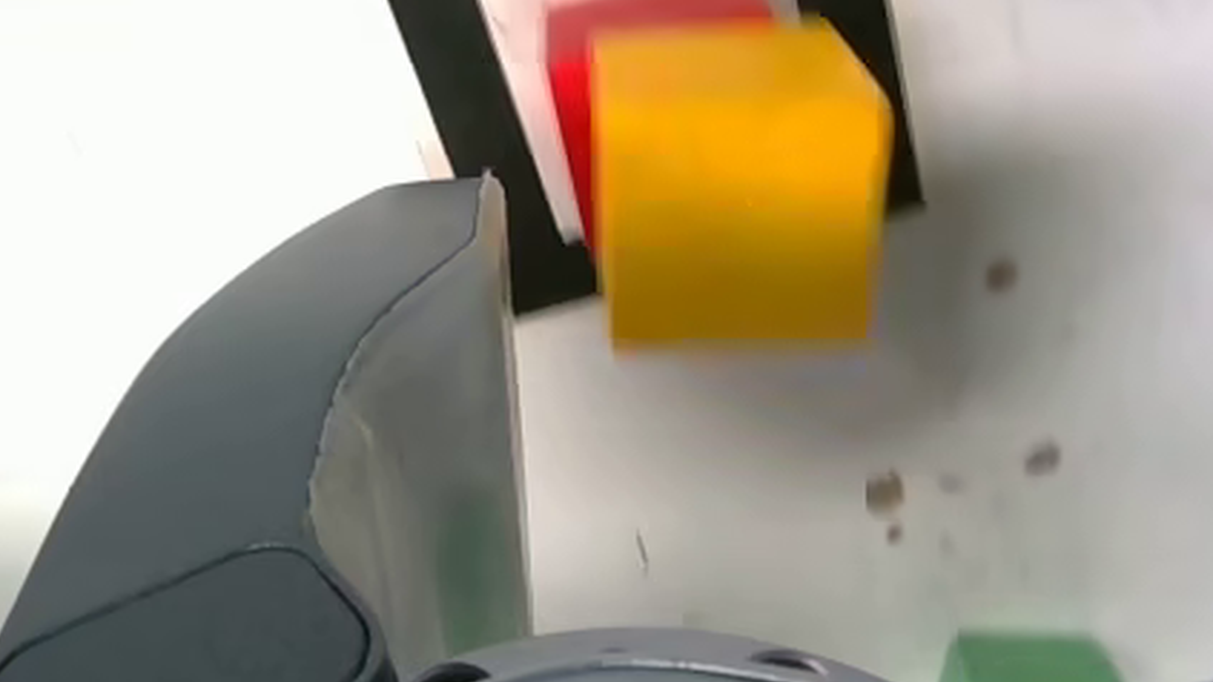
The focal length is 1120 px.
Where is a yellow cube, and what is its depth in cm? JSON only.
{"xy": [744, 136], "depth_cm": 16.1}
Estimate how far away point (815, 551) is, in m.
0.298
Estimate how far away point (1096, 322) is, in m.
0.261
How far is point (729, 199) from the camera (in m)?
0.165
